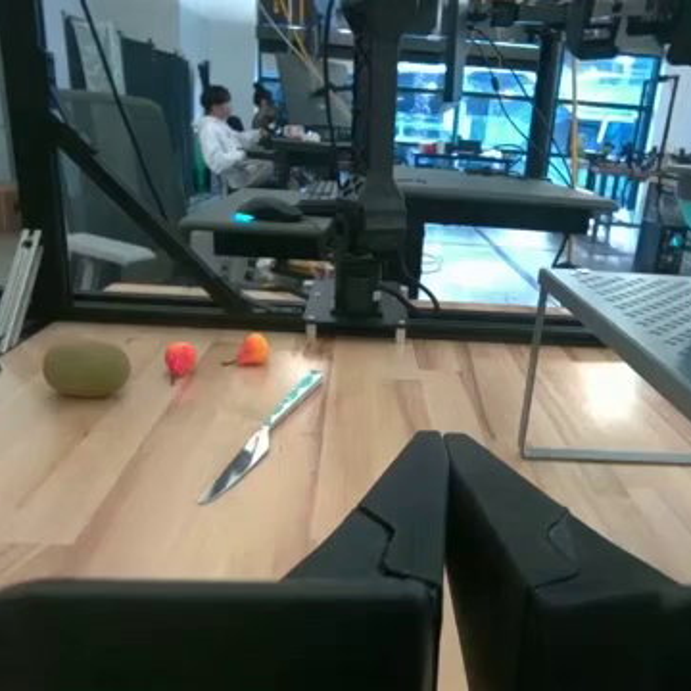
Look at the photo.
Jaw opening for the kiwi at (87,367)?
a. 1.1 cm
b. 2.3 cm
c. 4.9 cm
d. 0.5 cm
c.
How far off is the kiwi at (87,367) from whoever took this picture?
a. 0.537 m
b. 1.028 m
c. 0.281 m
a.
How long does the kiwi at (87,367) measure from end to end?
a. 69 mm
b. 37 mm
a.
